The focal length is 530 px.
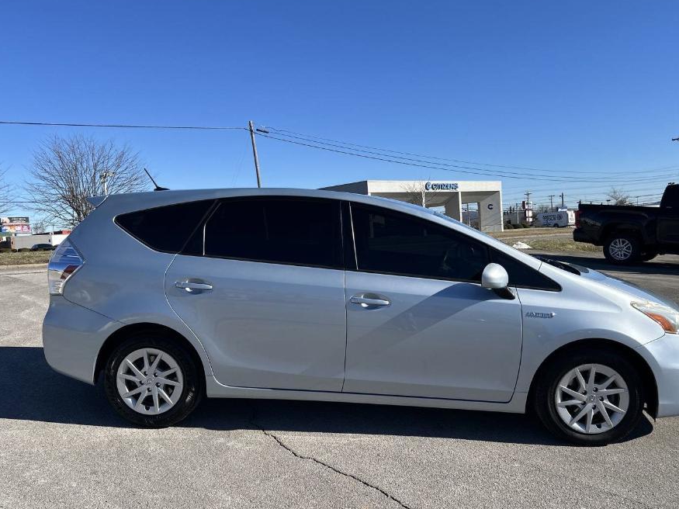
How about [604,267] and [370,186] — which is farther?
[370,186]

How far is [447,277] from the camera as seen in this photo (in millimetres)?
3555

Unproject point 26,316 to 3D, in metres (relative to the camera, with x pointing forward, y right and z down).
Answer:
(8.29, -4.76, 0.94)

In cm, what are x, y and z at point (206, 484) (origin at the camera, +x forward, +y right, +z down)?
(300, -74, 129)

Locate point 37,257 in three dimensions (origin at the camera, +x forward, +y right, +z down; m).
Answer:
(22.15, -12.27, 0.12)

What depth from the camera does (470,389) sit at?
11.5 ft

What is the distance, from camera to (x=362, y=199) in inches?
151

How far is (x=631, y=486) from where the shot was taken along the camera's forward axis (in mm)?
2914

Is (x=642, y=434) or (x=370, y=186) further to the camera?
(x=370, y=186)

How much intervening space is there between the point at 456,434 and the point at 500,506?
0.91 metres

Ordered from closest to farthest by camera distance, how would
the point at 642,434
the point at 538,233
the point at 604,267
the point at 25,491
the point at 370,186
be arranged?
the point at 25,491
the point at 642,434
the point at 604,267
the point at 538,233
the point at 370,186

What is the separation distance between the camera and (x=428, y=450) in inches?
133

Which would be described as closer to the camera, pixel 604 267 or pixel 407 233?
pixel 407 233

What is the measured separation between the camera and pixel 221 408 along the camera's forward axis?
164 inches

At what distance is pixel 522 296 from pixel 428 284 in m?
0.62

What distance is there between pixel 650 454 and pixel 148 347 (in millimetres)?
3382

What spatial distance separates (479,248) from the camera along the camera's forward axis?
11.8ft

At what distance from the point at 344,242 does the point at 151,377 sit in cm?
164

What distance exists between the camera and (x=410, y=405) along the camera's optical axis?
3.58 m

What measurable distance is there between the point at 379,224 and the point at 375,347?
2.79 ft

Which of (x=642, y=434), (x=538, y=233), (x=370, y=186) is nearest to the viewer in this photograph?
(x=642, y=434)

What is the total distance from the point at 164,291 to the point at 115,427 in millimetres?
1051

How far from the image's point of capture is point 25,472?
318 cm
